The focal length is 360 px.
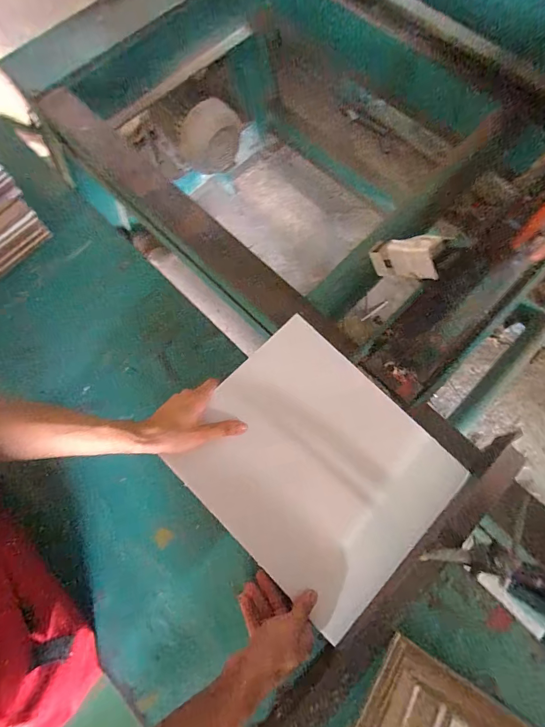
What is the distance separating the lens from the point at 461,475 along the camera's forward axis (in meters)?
0.49

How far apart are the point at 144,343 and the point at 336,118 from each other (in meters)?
1.44

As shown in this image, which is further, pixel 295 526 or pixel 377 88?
pixel 377 88

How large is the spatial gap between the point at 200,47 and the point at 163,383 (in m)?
0.97

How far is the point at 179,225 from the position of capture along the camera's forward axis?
2.468 ft

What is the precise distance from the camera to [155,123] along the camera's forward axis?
3.918 ft

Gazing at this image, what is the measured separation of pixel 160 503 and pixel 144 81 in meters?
1.09

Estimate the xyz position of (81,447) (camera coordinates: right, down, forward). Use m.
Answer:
(-0.212, 0.093, 0.399)

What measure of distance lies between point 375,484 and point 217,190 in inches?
54.89

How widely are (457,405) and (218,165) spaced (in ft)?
3.88

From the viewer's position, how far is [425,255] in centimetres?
56.8

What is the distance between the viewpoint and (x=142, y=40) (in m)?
0.89

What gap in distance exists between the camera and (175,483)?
514 mm

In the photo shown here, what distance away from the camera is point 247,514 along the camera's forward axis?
1.601 ft

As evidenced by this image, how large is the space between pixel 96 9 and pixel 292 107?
81.6cm

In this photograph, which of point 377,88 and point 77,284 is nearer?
point 77,284

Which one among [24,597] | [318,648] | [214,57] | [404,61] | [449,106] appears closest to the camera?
[24,597]

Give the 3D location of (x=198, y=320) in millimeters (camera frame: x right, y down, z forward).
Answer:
(-122, -71, 589)

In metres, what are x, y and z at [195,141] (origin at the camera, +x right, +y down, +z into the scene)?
(-0.254, -0.733, 1.186)

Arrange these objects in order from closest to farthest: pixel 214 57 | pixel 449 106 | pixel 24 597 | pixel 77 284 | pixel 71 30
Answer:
pixel 24 597 → pixel 77 284 → pixel 71 30 → pixel 214 57 → pixel 449 106

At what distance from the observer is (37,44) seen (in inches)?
34.51

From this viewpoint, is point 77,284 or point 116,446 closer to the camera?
point 116,446

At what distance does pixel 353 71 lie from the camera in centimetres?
128.6
